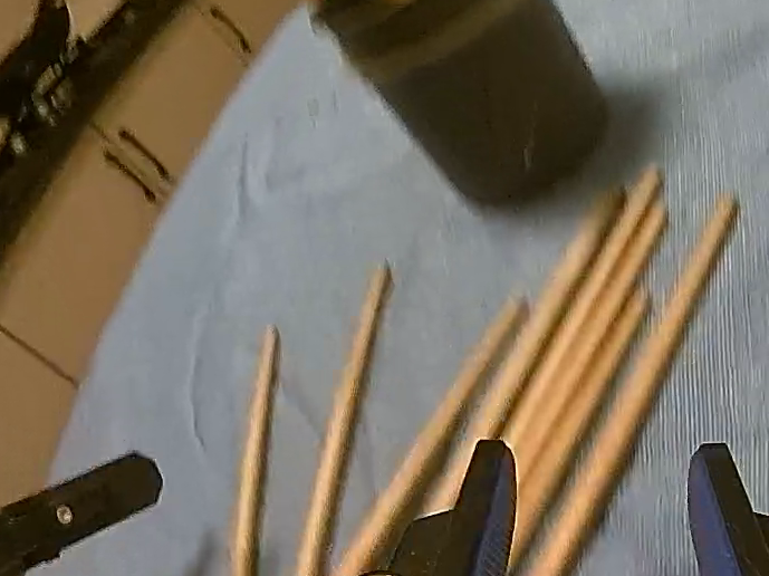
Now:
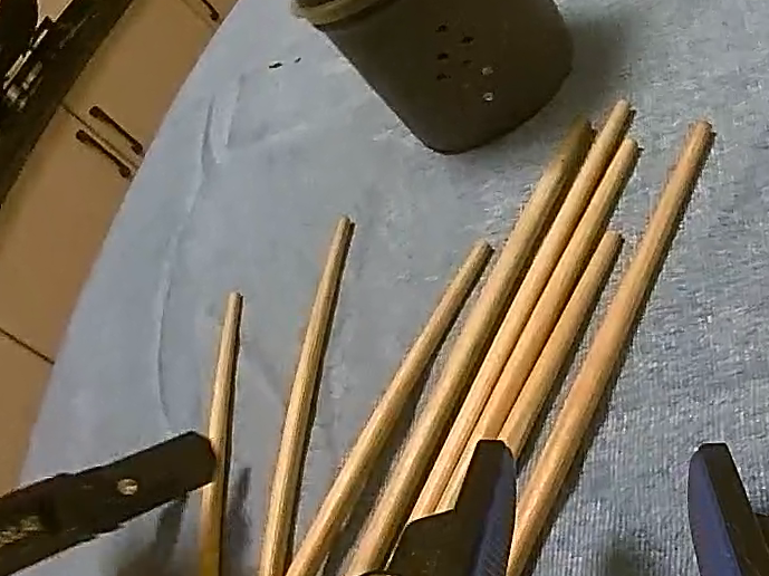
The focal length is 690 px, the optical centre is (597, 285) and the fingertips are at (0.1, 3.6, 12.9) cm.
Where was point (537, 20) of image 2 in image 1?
[574, 86]
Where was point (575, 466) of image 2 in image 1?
[602, 511]
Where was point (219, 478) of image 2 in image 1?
[254, 507]
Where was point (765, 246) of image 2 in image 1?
out of view
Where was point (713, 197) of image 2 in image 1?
[737, 266]
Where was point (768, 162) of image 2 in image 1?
out of view
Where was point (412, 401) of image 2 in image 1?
[447, 445]
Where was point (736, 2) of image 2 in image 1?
[763, 77]
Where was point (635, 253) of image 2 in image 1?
[663, 315]
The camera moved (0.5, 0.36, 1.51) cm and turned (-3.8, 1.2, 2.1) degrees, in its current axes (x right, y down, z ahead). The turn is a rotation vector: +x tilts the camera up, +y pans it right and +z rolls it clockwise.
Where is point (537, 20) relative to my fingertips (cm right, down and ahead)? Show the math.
Match in image 1: (574, 86)
Lens distortion: too large to triangulate
Estimated depth ≈ 24.2 cm
Right of the camera ≈ -2.2 cm
Down from the camera ≈ -9.8 cm
Offset = (right, down, depth) - fingertips = (-2.2, -9.8, 24.2) - (0.1, 3.6, 12.9) = (-2.3, -13.4, 11.3) cm
If I closed now, would that point be between the fingertips? no
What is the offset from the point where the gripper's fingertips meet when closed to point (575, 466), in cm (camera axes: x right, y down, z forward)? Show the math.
Match in image 1: (602, 511)
Lens distortion: small
Without the rotation = (602, 511) rotated by (3.8, -1.2, -2.1) degrees = (595, 461)
Disparity in x = 595 - 575 = 20 px
Pixels from centre = 595 - 597 = -2 px
Depth = (focal length * move right - pixels from centre * move ahead) / disparity = (690 * 0.5 - (-2) * 1.51) / 20 = (345 - (-3.02)) / 20 = 348.02 / 20 = 17.4 cm
Right of the camera = (x - centre x) * depth / focal length = (575 - 597) * 17.4 / 690 = -0.6 cm
Down from the camera = (y - centre y) * depth / focal length = (466 - 285) * 17.4 / 690 = 4.6 cm
Offset = (right, down, depth) - fingertips = (-0.6, 4.6, 17.4) - (0.1, 3.6, 12.9) = (-0.7, 1.0, 4.5) cm
If I closed now, would that point be between the fingertips? no
